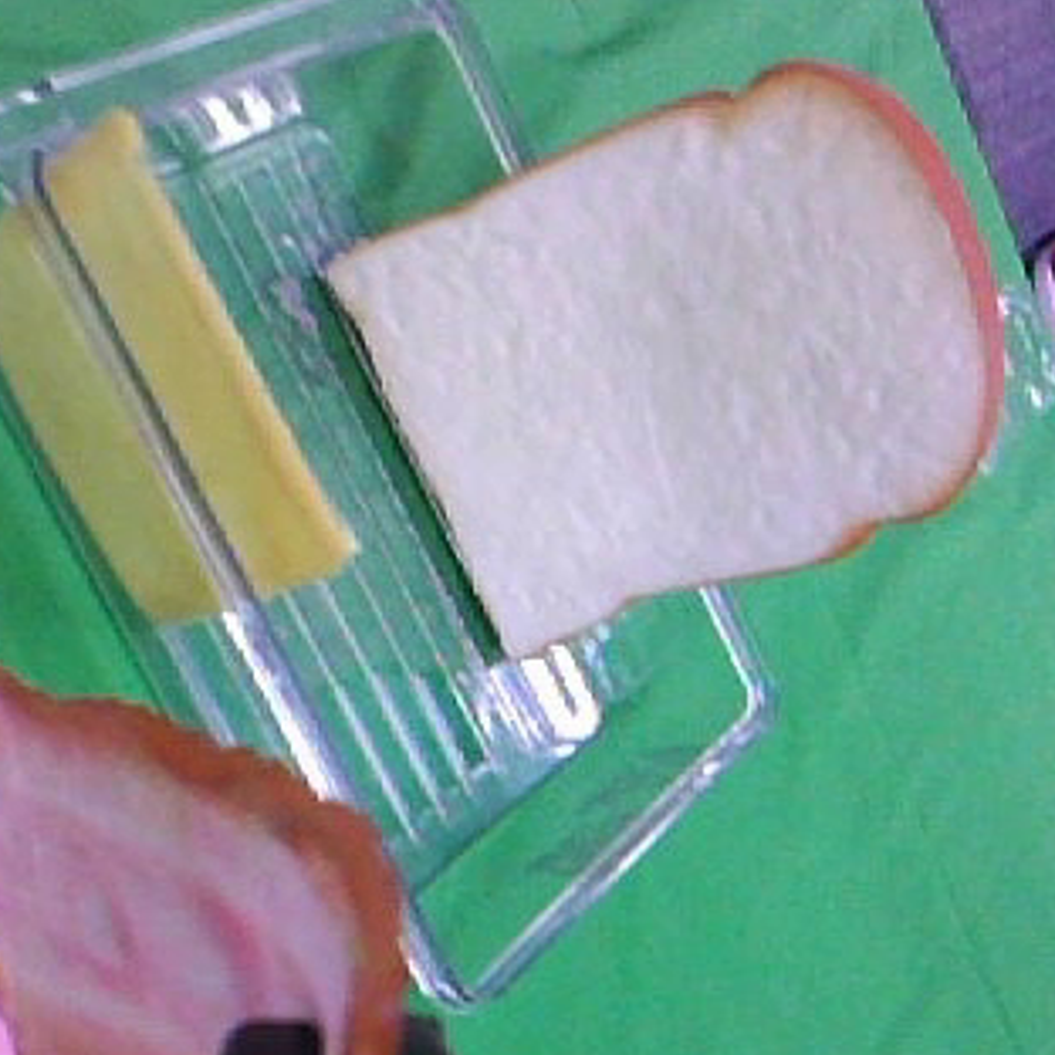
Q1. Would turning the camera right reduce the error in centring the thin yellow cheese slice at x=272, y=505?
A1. no

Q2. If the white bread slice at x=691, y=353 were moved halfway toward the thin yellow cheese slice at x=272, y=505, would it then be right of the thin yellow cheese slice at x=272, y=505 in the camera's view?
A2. yes

